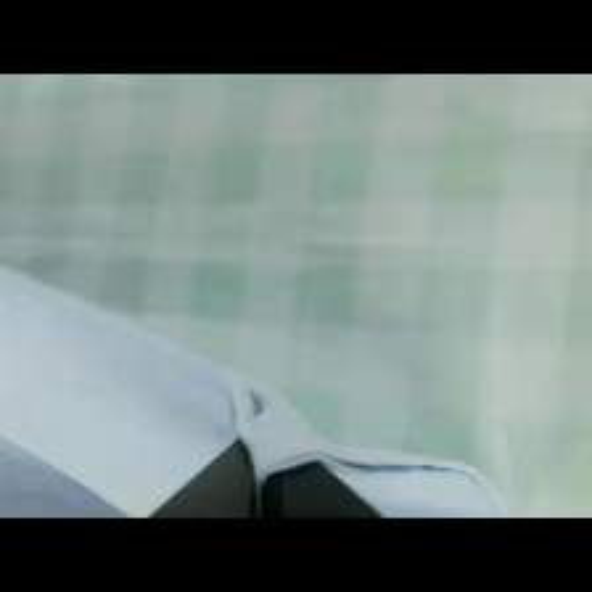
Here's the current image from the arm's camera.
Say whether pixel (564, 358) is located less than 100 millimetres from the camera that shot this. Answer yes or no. no
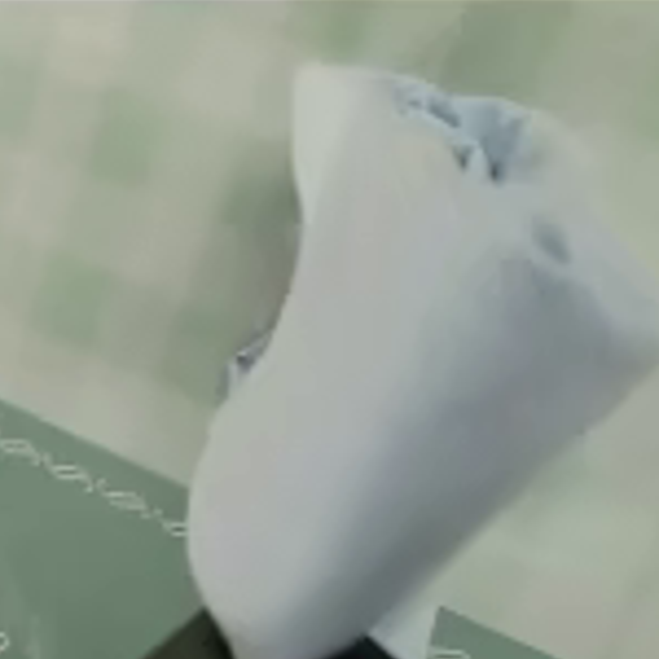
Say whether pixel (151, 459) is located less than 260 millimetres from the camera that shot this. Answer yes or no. no
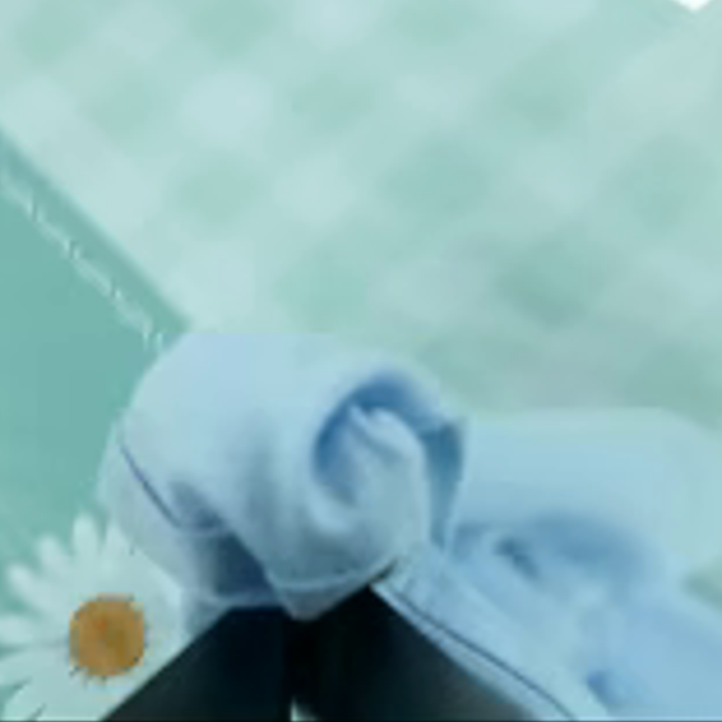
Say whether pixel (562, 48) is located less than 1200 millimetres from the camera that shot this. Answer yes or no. yes
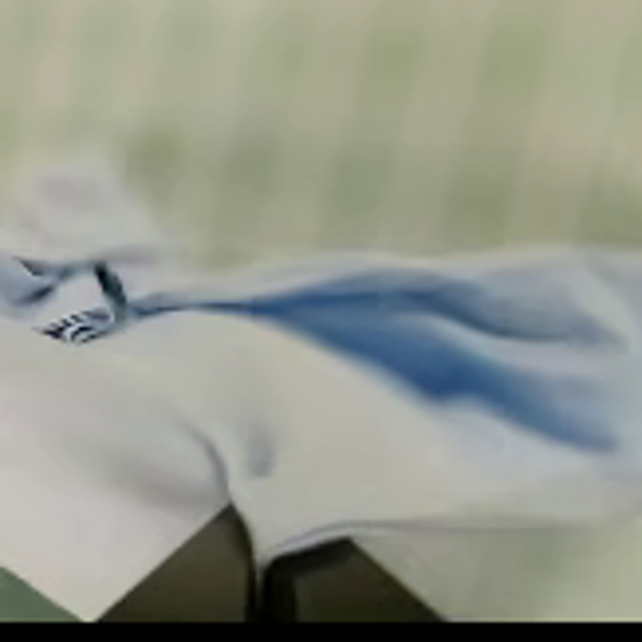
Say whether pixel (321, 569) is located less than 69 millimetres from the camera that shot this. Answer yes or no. no
